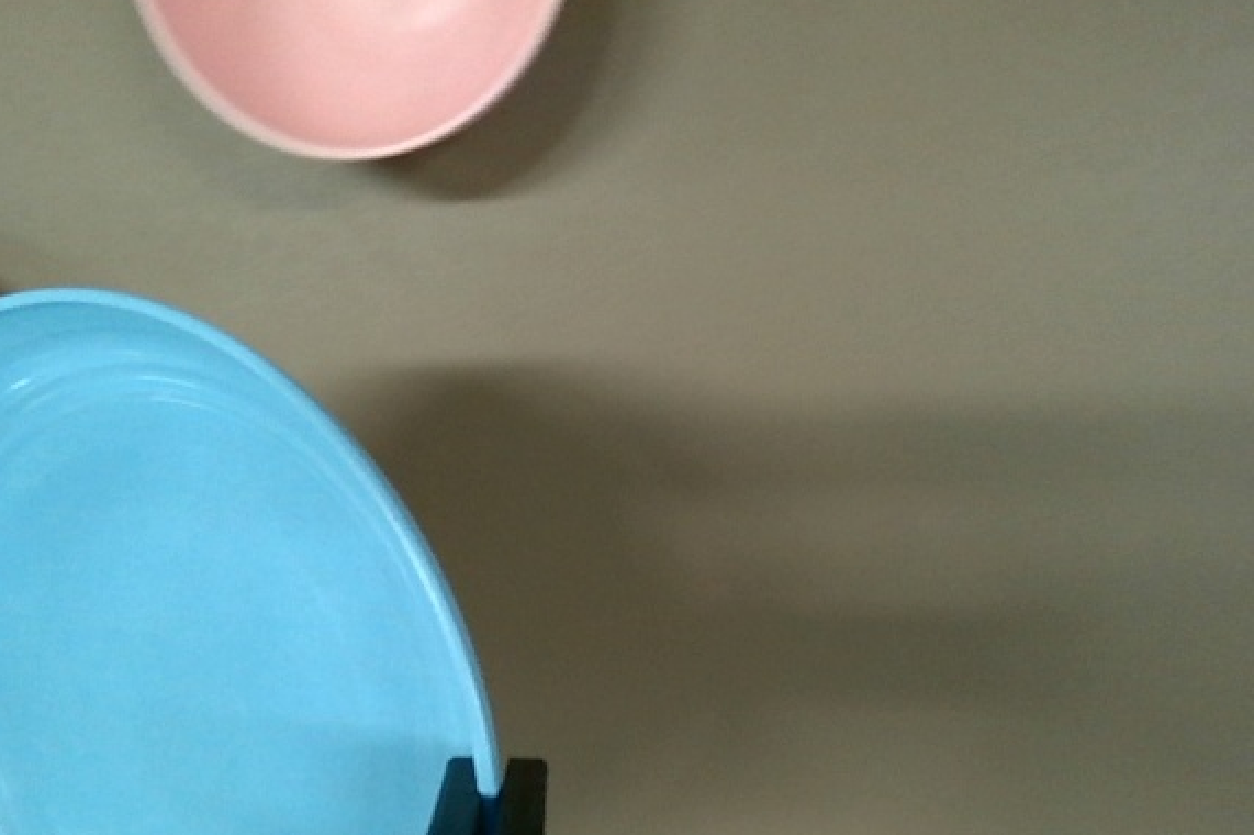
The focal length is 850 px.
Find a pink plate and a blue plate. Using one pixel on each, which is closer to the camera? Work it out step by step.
Pink plate: pixel (328, 64), depth ≈ 28.6 cm
Blue plate: pixel (163, 662), depth ≈ 18.9 cm
Comparison: 18.9 < 28.6
Closer: blue plate
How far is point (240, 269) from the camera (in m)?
0.324
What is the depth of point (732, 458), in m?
0.317
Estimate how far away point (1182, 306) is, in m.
0.283
